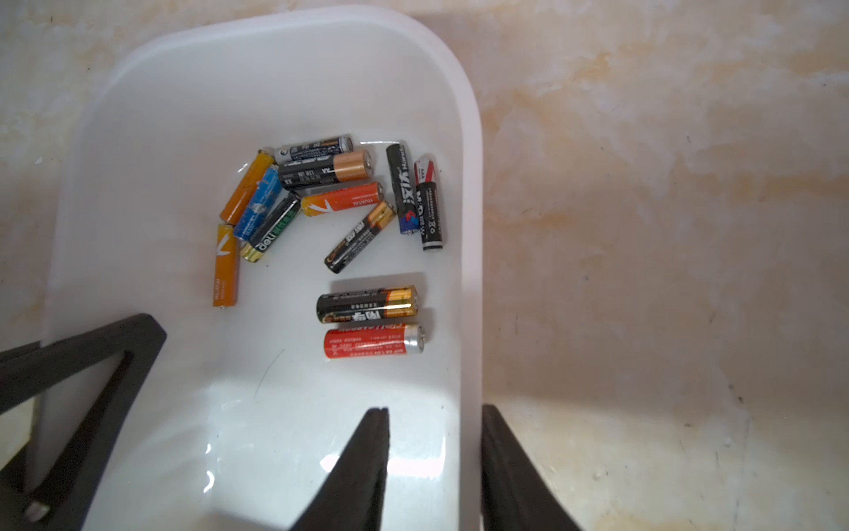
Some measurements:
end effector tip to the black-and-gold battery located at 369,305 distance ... 66mm
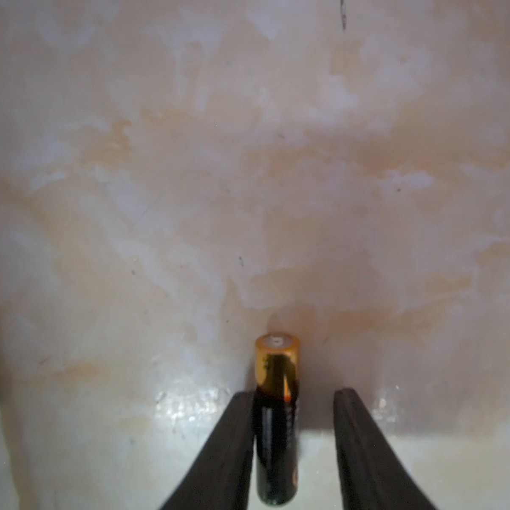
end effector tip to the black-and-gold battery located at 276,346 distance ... 25mm
